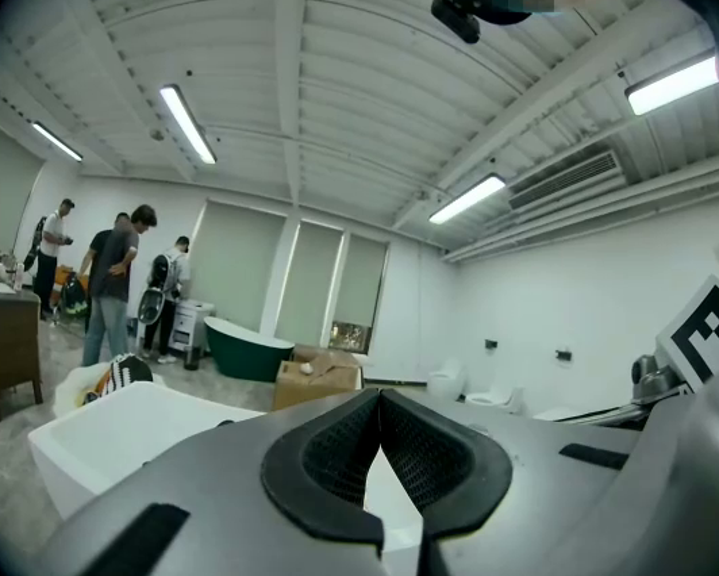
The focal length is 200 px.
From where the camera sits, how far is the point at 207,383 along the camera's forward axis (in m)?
1.906

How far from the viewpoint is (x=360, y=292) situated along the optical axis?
3.439m

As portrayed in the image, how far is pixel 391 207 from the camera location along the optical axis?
3009mm

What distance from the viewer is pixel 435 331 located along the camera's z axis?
3546mm

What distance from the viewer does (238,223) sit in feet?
10.080

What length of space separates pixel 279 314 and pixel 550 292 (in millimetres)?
3791

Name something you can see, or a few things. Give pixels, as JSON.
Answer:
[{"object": "tub", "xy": [114, 433]}]

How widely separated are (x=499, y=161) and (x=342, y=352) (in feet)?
8.825

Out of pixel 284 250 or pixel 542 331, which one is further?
pixel 284 250

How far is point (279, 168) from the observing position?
246.9 cm

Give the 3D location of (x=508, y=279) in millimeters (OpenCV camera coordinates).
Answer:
(2214, -136, 2598)

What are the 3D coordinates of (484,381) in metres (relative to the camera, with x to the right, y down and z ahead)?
(1.836, 1.401, 2.551)

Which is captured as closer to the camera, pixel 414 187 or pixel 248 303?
pixel 414 187

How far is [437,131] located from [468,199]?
30.00 inches

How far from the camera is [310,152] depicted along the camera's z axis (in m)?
2.105

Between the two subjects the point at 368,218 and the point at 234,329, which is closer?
the point at 234,329

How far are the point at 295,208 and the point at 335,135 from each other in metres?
1.674

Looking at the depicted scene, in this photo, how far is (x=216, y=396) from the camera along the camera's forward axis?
171.0cm
